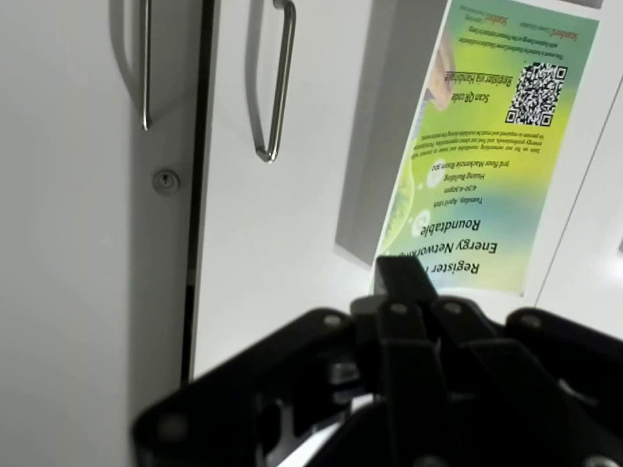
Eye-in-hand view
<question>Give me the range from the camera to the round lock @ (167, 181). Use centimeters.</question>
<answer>40.3cm</answer>
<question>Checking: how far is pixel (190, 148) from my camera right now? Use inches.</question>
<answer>15.6in</answer>
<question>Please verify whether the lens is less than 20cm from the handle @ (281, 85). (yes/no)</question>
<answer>No</answer>
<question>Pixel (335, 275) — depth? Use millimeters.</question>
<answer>461mm</answer>
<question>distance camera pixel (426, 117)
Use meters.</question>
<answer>0.414m</answer>
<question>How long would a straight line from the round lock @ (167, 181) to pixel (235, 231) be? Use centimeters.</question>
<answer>7.2cm</answer>
